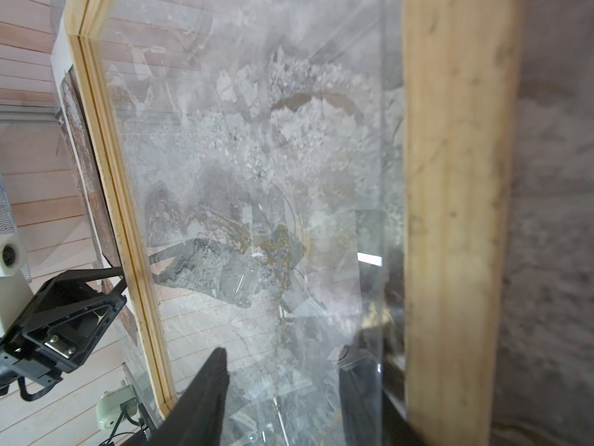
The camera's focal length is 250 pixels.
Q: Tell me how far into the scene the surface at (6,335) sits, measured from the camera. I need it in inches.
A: 8.6 in
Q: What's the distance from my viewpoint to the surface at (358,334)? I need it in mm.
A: 93 mm
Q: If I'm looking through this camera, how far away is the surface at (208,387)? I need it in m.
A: 0.072 m
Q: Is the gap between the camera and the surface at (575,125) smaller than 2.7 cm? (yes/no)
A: no
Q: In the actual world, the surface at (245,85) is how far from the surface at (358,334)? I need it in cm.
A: 10.3 cm
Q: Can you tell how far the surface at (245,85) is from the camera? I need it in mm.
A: 104 mm
